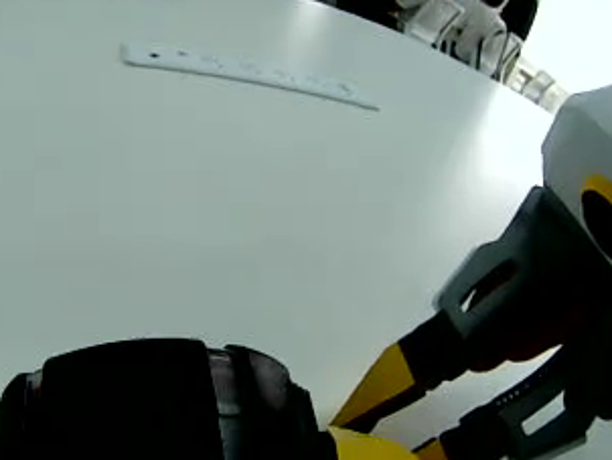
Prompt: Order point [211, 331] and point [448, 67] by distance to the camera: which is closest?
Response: Point [211, 331].

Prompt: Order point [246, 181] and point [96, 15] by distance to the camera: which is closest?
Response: Point [246, 181].

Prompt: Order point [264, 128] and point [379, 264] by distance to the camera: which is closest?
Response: Point [379, 264].

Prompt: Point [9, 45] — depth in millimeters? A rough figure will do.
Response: 289mm.

